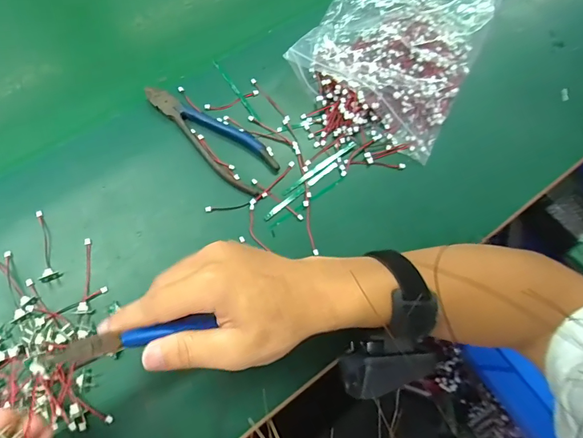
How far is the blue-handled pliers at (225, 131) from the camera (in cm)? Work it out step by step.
Edge pixels: (146, 96), (262, 192)
Physical span across the view ≈ 14.3 cm
Span in pixels = √((262 - 146)² + (192 - 96)²) = 151 px
Focal length ≈ 410 px
Distance = focal length × physical span / span in pixels = 410 × 14.3 / 151 = 38.8 cm
